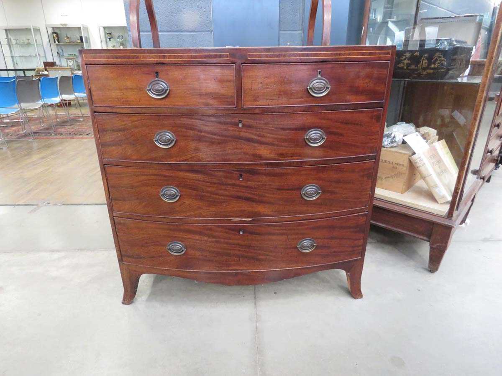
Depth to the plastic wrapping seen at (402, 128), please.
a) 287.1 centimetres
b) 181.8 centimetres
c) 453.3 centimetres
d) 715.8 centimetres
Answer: b
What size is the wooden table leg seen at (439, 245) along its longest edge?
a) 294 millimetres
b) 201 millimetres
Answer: b
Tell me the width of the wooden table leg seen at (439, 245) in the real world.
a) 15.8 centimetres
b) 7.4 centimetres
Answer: b
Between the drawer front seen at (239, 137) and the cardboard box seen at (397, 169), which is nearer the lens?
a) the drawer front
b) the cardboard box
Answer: a
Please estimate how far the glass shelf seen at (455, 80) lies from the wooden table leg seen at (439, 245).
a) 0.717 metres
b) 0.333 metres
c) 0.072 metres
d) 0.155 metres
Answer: a
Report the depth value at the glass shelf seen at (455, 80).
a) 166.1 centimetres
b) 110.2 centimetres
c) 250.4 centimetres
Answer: a
